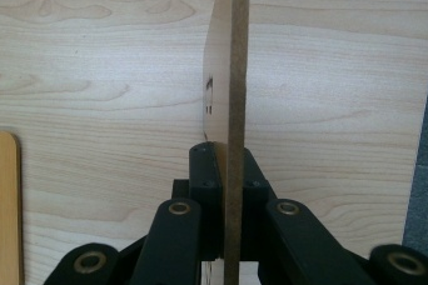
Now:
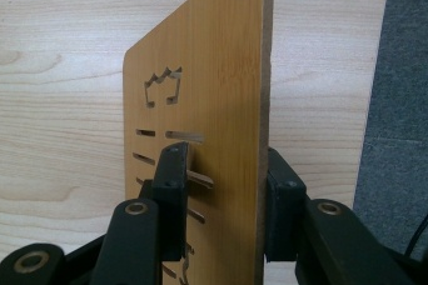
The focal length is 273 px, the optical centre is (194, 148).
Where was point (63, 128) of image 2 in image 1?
[126, 152]
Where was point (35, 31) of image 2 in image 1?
[106, 63]
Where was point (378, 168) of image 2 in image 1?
hidden
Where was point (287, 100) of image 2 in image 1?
[341, 135]
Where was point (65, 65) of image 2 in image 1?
[132, 95]
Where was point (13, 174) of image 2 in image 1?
[74, 194]
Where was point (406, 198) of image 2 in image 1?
[418, 222]
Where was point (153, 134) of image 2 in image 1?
hidden
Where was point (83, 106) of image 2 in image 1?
[147, 133]
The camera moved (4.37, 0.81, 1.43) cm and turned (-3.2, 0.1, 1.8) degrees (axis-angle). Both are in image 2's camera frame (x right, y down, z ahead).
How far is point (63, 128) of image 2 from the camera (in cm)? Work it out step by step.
Match in image 1: (126, 152)
Lens distortion: small
Corrected for the turn = (126, 152) rotated by (3.2, -0.1, -1.8) degrees = (125, 139)
Disparity in x = 125 - 63 = 62 px
Pixels from centre = 125 - 194 = -69 px
Depth = (focal length · move right - pixels from centre · move ahead) / disparity = (273 · 4.37 - (-69) · 1.43) / 62 = (1193.01 - (-98.67)) / 62 = 1291.68 / 62 = 20.8 cm
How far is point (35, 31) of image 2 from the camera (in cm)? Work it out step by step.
Match in image 1: (106, 63)
Lens distortion: small
Corrected for the turn = (106, 63) rotated by (3.2, -0.1, -1.8) degrees = (101, 49)
Disparity in x = 101 - 35 = 66 px
Pixels from centre = 101 - 194 = -93 px
Depth = (focal length · move right - pixels from centre · move ahead) / disparity = (273 · 4.37 - (-93) · 1.43) / 66 = (1193.01 - (-132.99)) / 66 = 1326 / 66 = 20.1 cm
